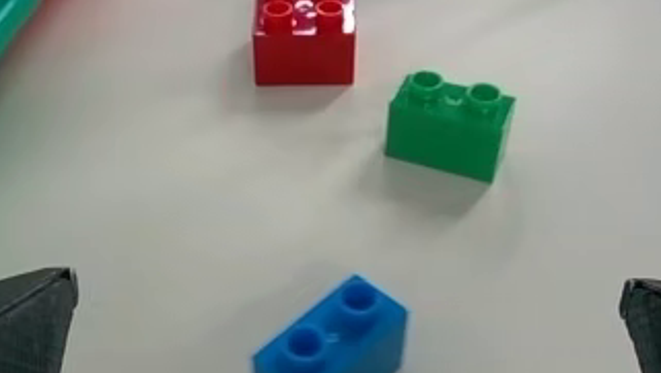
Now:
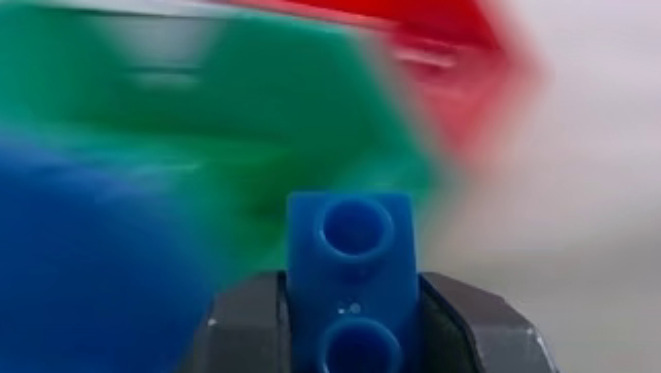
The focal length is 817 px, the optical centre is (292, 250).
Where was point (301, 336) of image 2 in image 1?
on the gripper
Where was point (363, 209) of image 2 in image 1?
moved
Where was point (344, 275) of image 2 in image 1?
moved
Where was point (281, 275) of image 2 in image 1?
on the gripper
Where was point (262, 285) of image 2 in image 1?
on the gripper
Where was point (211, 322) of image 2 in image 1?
on the gripper
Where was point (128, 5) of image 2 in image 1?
out of view
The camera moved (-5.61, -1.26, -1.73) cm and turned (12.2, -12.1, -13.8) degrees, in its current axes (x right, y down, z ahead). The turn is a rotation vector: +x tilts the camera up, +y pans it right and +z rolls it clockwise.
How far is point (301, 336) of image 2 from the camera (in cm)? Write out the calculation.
In image 1: it moves with the camera, so can't triangulate
Depth ≈ 8.8 cm
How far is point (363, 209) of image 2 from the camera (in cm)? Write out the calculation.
In image 1: it moved, so can't triangulate
Depth ≈ 9.4 cm
